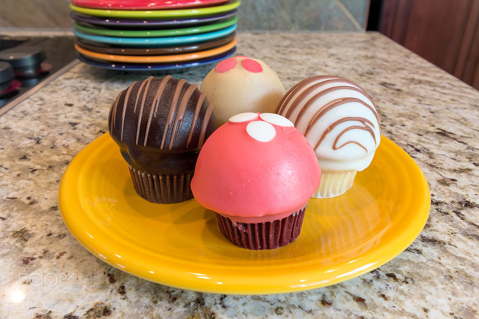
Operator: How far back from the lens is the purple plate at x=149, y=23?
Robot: 67.9 cm
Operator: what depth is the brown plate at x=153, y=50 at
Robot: 70.2 cm
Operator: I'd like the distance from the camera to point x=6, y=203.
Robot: 50.4 cm
